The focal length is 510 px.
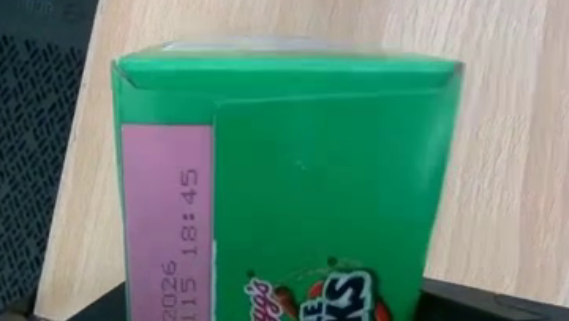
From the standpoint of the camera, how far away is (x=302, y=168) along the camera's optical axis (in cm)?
6.8

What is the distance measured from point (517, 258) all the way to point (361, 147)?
16.3 cm

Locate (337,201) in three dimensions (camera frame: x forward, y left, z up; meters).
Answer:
(0.070, -0.007, -0.006)

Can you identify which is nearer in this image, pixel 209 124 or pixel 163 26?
pixel 209 124

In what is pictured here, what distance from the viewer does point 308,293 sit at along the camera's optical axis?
72 millimetres

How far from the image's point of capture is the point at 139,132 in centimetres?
6.5

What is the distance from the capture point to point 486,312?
69 millimetres

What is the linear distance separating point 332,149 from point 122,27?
0.576 feet

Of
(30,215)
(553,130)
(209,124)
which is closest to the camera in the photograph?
(209,124)

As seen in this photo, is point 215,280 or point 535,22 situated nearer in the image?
point 215,280

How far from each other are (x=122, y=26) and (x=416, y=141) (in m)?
0.179

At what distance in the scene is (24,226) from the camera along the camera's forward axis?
693mm

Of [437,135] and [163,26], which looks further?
[163,26]

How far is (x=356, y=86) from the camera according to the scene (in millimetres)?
67

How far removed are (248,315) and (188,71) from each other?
35 mm

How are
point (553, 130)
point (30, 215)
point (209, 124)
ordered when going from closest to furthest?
point (209, 124) < point (553, 130) < point (30, 215)

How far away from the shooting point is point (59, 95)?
71.9 cm

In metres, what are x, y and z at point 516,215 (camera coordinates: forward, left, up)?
(0.206, -0.086, -0.021)

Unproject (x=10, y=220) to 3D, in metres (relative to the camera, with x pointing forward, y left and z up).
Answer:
(0.695, 0.402, -0.086)

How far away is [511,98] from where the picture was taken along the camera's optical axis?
0.207 meters

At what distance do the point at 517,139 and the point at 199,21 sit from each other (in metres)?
0.132

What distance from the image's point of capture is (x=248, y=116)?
0.065 metres
